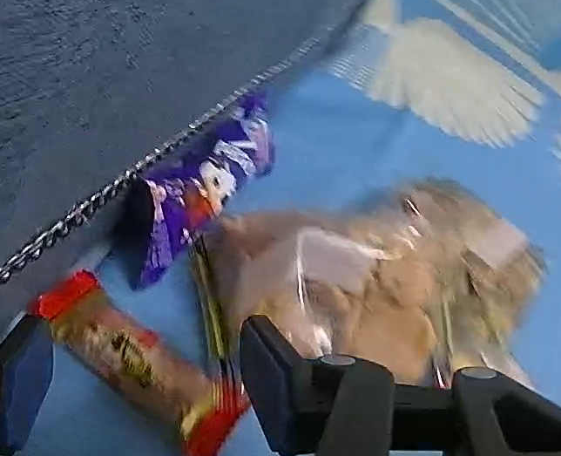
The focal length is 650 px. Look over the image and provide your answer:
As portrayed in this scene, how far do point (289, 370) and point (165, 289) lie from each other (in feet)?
0.373

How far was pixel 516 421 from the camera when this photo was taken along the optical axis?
0.294ft

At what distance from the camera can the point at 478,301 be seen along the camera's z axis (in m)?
0.253

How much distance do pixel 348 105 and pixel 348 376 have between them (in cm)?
30.8

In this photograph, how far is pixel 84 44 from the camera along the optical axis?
0.111m

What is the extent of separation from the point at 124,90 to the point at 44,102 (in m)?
0.034

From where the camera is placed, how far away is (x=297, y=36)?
0.972ft

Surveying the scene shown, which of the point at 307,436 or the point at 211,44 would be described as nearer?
the point at 307,436

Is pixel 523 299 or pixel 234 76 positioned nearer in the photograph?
pixel 234 76

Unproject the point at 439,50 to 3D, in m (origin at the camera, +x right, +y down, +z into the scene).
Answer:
(0.130, -0.137, 0.492)

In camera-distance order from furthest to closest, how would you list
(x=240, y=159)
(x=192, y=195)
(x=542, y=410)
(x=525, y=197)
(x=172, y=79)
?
(x=525, y=197) → (x=240, y=159) → (x=192, y=195) → (x=172, y=79) → (x=542, y=410)

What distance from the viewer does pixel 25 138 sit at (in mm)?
110

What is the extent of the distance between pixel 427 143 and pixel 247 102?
0.155 m

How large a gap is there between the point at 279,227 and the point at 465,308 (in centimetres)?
9.5

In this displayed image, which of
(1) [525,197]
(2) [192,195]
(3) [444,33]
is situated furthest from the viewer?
(3) [444,33]

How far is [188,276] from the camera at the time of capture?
0.742 feet

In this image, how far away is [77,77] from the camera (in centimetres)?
11.4

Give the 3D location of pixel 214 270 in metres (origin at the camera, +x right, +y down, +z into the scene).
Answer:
(-0.022, 0.014, 0.214)

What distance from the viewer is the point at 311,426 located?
105 millimetres

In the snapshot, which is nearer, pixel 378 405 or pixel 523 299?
pixel 378 405

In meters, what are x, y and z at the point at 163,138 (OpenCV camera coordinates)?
(-0.036, -0.028, 0.197)

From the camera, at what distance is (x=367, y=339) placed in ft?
0.639

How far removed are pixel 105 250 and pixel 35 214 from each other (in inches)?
3.17
